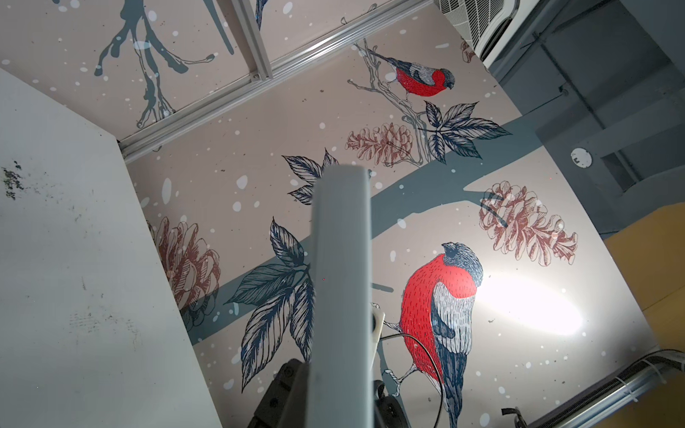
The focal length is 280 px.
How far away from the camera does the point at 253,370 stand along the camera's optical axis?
0.657m

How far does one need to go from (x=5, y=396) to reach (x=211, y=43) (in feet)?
2.103

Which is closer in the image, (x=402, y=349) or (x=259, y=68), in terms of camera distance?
(x=402, y=349)

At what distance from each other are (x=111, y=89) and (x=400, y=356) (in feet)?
2.769

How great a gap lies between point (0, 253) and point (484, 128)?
90.5cm

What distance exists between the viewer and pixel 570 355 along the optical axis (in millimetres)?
675

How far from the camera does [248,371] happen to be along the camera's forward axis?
657mm

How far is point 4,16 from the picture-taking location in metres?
0.404

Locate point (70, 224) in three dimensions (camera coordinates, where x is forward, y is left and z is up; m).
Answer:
(0.435, 0.438, -0.016)

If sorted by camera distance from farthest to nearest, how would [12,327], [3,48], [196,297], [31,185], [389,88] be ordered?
1. [389,88]
2. [196,297]
3. [3,48]
4. [31,185]
5. [12,327]

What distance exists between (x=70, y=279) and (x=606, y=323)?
1.041 m

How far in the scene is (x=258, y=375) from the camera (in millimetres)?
655

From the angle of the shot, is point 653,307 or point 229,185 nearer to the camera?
point 229,185

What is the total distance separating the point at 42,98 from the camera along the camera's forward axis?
49.4 centimetres

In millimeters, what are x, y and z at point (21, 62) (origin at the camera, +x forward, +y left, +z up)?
(464, 560, 246)

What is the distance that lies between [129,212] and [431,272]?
0.692 metres

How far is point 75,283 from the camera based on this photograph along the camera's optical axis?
39.6 centimetres

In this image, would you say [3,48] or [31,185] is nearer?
[31,185]

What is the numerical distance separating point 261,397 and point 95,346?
1.240 ft

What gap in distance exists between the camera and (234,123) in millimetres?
760

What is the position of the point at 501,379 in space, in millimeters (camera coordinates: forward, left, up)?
(662, -353, -347)

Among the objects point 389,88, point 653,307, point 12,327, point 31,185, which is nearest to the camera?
point 12,327

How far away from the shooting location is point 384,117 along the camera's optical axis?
2.472 ft
